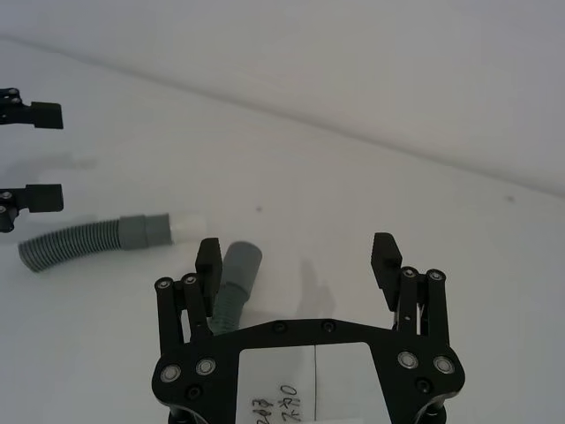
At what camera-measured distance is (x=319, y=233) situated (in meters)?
0.337

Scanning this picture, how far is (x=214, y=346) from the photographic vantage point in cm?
11.2

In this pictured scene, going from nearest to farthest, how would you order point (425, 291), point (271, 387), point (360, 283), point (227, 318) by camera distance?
point (271, 387), point (425, 291), point (227, 318), point (360, 283)

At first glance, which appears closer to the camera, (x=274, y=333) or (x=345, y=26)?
(x=274, y=333)

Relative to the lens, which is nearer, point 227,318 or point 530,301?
point 227,318

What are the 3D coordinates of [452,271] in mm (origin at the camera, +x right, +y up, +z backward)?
(160, -57, -328)

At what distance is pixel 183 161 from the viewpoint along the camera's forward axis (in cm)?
37.9

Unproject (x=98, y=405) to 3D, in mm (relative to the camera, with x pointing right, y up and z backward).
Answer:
(-121, -126, -223)

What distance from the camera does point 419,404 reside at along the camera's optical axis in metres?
0.094

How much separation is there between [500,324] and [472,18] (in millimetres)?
287

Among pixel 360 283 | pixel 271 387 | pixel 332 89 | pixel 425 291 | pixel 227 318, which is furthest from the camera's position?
pixel 332 89

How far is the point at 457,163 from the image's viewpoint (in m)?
0.441

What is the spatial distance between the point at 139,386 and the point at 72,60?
474 mm

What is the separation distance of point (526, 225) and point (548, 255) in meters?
0.040

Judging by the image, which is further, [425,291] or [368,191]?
[368,191]

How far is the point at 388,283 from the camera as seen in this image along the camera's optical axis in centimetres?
15.9

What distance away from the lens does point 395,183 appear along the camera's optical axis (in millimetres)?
400

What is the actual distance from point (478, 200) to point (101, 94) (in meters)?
0.484

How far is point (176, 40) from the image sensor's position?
17.47 inches

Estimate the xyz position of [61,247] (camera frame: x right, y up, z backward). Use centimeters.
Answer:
(-17.5, -2.8, -27.0)

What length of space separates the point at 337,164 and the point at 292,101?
0.366 ft

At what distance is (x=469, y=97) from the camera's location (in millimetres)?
385

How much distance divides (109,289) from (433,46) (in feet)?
1.265
